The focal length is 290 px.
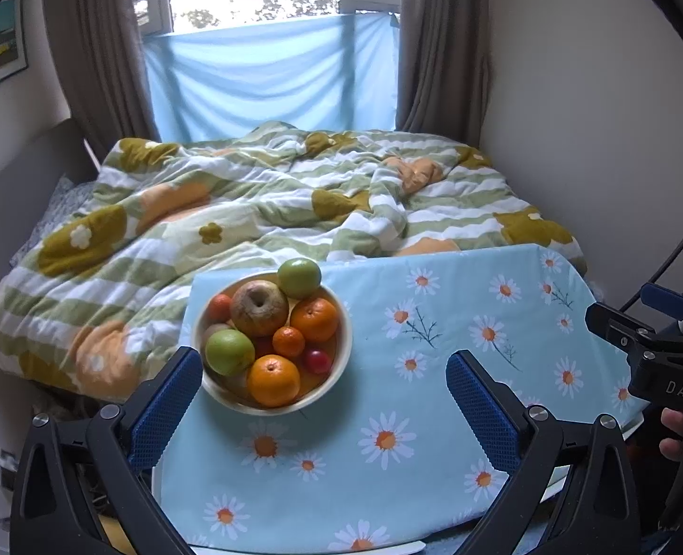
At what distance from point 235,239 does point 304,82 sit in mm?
1014

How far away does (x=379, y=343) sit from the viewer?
36.8 centimetres

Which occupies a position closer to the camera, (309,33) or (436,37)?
(436,37)

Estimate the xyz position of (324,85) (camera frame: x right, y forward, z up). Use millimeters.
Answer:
(-75, 1259, 982)

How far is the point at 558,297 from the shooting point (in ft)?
1.356

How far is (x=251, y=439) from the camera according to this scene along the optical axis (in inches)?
11.00

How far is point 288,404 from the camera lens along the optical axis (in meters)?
0.285

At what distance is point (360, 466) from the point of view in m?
0.265

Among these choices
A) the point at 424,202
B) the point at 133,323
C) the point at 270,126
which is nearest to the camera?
the point at 133,323

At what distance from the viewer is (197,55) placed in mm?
987

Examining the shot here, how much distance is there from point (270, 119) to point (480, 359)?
147.4 cm

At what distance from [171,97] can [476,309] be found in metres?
1.628

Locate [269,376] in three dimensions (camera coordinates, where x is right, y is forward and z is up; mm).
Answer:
(-72, 277, -101)

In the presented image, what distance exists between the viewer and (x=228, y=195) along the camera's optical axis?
863mm

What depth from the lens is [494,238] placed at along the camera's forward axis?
27.22 inches

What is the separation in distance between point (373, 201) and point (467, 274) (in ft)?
1.369

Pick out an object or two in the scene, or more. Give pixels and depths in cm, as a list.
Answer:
- blue daisy cloth (422, 403): 31.3 cm
- small red fruit (318, 361): 31.8 cm
- brownish apple (259, 307): 33.2 cm

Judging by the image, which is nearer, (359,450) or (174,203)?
(359,450)
